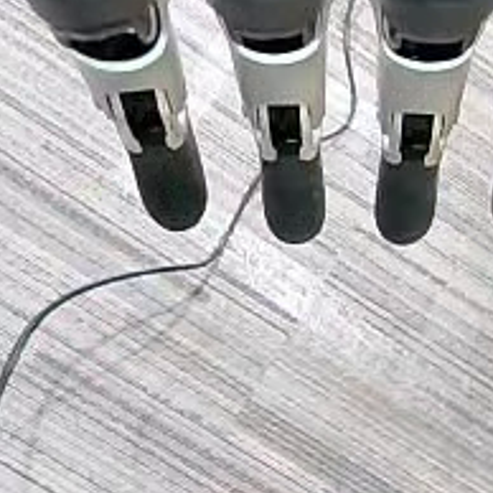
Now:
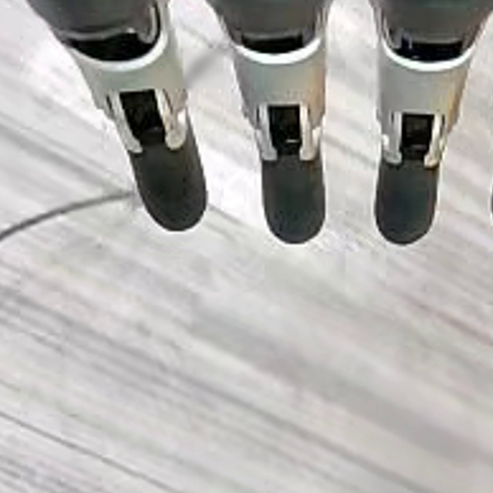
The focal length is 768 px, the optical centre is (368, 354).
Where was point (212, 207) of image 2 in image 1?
[270, 304]
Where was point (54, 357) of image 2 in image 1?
[107, 438]
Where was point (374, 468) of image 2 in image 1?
out of view
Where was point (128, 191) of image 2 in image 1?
[193, 284]
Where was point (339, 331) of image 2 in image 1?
[382, 433]
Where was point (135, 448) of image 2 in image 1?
out of view
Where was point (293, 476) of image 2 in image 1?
out of view
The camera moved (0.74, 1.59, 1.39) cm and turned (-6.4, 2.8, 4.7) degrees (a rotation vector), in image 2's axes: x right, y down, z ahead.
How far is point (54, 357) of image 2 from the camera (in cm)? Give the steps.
Match in image 1: (107, 438)
Lens distortion: small
Corrected for the turn = (107, 438) rotated by (6.4, -2.8, -4.7) degrees = (71, 376)
Shift in y = 376 - 357 = 19 px
Pixels from centre = 376 - 354 = 22 px
Depth = (focal length * move down - pixels from centre * move ahead) / shift = (768 * 1.59 - 22 * 1.39) / 19 = (1221.12 - 30.58) / 19 = 1190.54 / 19 = 62.7 cm
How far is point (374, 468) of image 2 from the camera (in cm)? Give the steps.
Match in image 1: out of view, so can't triangulate
Depth ~ 68.8 cm
